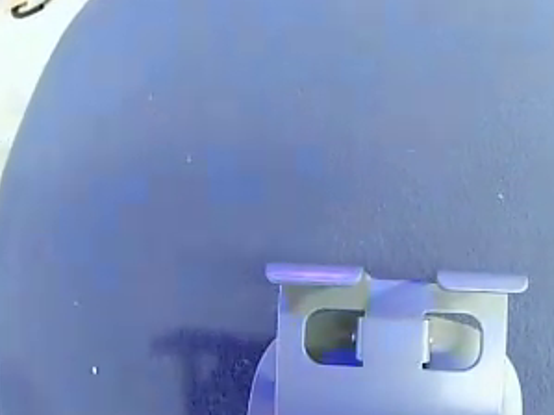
Kindly provide the distance between the point at x=271, y=89 and the silver metal phone stand located at x=386, y=406. (in inches) No need to be exact. Answer in a sentence.
=> It's about 5 inches.
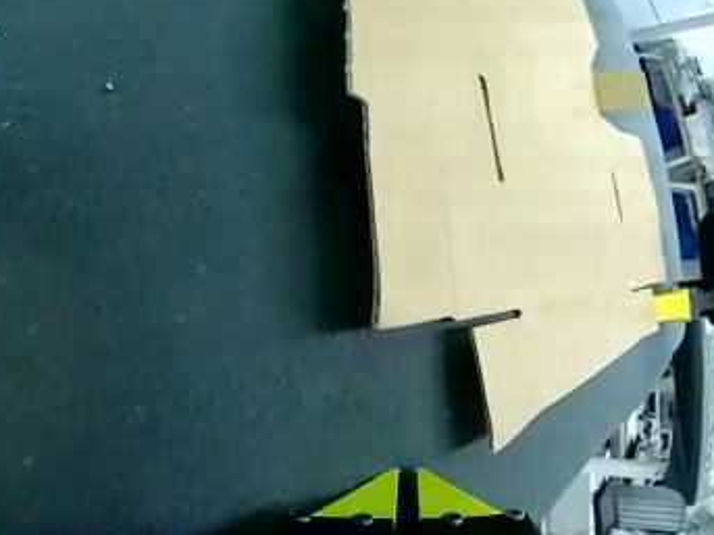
Kindly provide the distance between the cardboard located at x=469, y=136 and the point at x=221, y=17. (in inches) No need to be exact. Answer in a sentence.
=> It's about 3 inches.
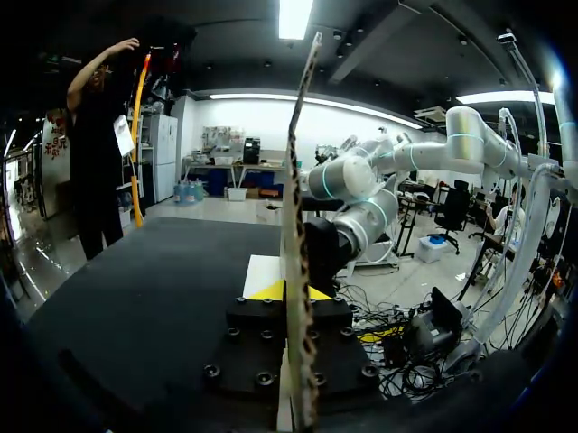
Kindly provide the distance between the point at x=178, y=89 and the point at x=263, y=106. (in inches) No need to be exact. Answer in a sentence.
=> It's about 95 inches.
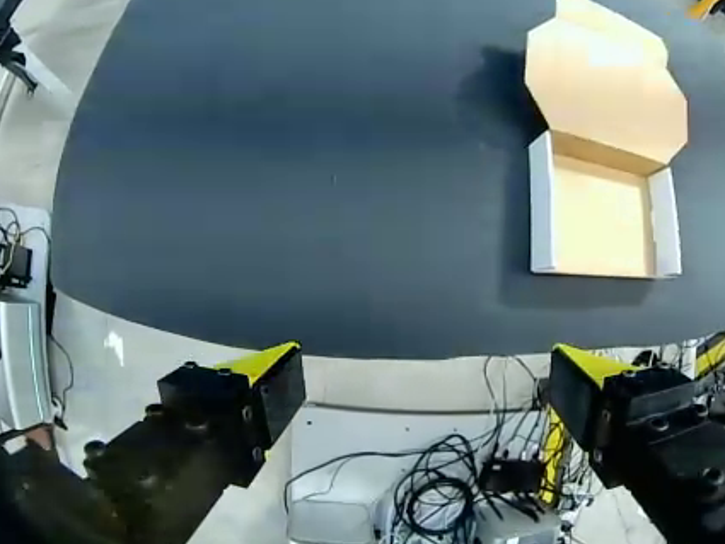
Kindly provide the distance between the point at x=519, y=394 and the box located at x=604, y=214. (in inches) No need to be exact. Answer in a sentence.
=> It's about 35 inches.
